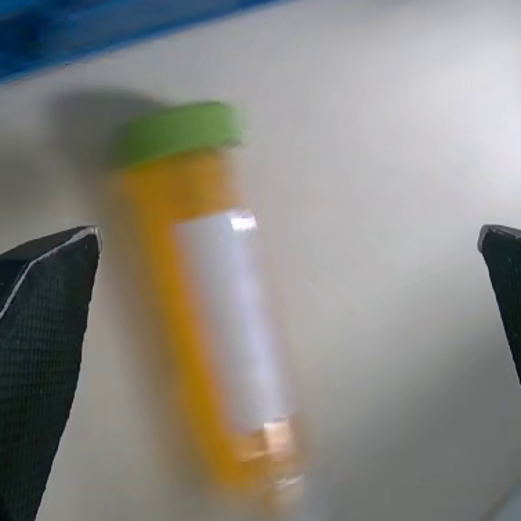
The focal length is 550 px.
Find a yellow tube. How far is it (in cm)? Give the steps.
Position in the image: (194, 224)
Edges: (171, 108), (245, 491)
Size in pixels = sqrt((245 - 171)**2 + (491 - 108)**2) = 390 px
Real size ~ 9.9 cm
Depth = focal length * real size / size in pixels = 550 * 9.9 / 390 = 14.0 cm
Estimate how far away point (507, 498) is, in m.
0.203
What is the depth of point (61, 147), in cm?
14.8
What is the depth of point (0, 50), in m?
0.135
